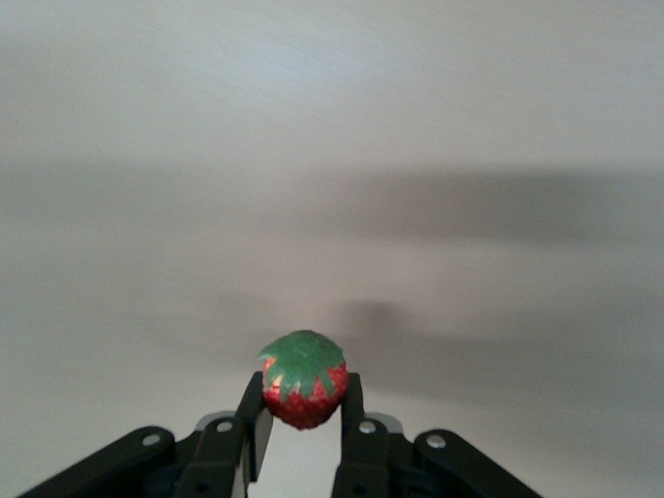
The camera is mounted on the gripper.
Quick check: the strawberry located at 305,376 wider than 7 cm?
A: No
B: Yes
A

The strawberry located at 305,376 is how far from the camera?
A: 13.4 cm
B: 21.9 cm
A

